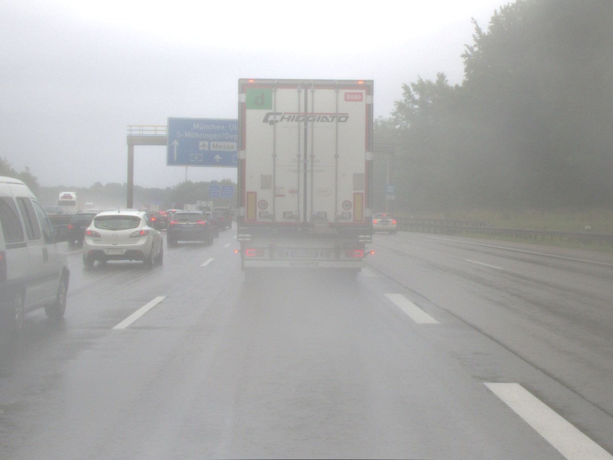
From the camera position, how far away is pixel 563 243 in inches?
2546

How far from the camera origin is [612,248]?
5597 cm

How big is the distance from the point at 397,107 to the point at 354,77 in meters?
0.98

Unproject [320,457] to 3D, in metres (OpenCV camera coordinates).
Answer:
(0.26, 4.26, 24.80)

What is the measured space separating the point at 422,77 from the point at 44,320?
12.7m

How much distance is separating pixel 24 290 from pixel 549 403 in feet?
20.6

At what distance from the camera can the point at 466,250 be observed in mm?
24777

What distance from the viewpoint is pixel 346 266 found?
25044 mm

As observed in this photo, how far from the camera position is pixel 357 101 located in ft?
81.9

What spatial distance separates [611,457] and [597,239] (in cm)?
5527

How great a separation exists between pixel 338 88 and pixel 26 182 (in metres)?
10.3

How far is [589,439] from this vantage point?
8.71 m

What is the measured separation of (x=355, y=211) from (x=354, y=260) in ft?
3.08

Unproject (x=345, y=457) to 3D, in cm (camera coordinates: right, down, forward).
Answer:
(74, 426, 2472)

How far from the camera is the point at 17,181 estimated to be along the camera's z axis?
50.1 feet

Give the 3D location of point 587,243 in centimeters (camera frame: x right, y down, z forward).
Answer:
(1302, 63, 6065)

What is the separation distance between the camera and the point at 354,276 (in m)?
25.0

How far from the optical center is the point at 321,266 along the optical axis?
25055 mm
